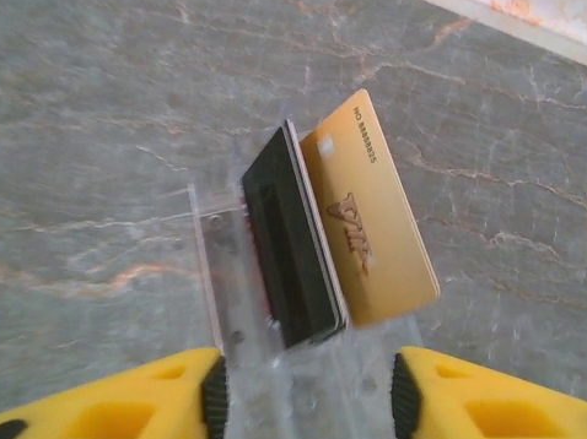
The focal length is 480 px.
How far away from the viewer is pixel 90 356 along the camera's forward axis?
26.0 cm

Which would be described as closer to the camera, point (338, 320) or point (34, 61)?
point (338, 320)

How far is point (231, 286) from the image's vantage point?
0.27 meters

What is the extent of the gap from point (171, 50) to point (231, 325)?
193 millimetres

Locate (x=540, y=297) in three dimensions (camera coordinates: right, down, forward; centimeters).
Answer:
(14.0, 4.4, 27.0)

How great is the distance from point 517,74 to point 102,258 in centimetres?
29.7

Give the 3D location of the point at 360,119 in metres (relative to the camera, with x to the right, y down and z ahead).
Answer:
(0.026, -0.039, 0.186)

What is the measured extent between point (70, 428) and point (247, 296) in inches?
8.04

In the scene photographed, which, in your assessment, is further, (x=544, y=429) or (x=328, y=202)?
(x=328, y=202)

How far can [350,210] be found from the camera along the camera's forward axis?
0.19 meters

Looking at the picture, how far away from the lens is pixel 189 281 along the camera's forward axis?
274 mm

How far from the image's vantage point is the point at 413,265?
16.5 cm

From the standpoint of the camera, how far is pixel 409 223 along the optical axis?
167mm

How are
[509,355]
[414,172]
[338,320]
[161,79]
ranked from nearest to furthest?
[338,320]
[509,355]
[414,172]
[161,79]

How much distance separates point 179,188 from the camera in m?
0.29

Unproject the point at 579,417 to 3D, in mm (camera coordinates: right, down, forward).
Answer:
(38, 27, 65)

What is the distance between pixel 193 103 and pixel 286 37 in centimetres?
8.3

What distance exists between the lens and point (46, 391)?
0.833 ft

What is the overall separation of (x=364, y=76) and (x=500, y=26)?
11.7 centimetres

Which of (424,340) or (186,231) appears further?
(186,231)

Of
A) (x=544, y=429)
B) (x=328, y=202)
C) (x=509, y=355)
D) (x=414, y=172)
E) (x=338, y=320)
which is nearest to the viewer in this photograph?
(x=544, y=429)

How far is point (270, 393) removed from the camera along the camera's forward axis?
25.3cm

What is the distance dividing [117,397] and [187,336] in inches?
7.72
